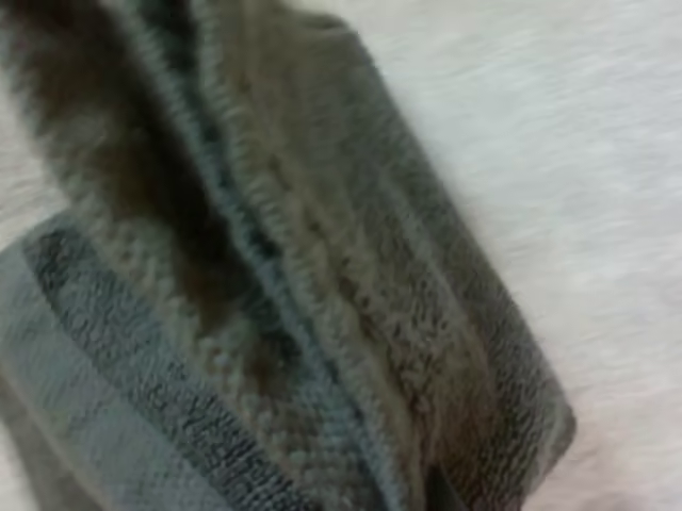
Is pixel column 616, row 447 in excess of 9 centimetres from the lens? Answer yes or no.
yes
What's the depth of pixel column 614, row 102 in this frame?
18 centimetres
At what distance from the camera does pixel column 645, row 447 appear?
20 centimetres
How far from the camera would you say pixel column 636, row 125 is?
18 centimetres
